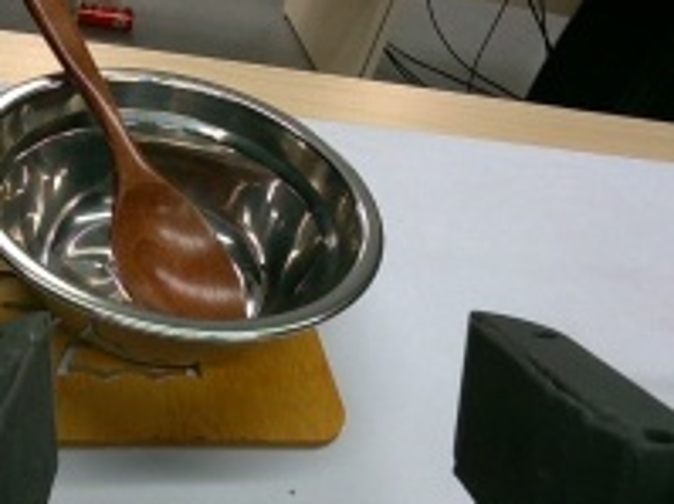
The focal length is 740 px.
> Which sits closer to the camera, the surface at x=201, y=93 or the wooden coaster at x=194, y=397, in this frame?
Pretty sure it's the wooden coaster at x=194, y=397.
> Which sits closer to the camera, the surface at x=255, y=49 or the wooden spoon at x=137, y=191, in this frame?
Pretty sure it's the wooden spoon at x=137, y=191.
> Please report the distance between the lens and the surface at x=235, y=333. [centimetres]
Its depth is about 18.8 cm.
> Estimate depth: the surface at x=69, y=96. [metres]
Roughly 0.255 m.
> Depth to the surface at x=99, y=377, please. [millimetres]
Roughly 218 mm.
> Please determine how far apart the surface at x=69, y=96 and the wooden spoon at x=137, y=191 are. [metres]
roughly 0.045 m
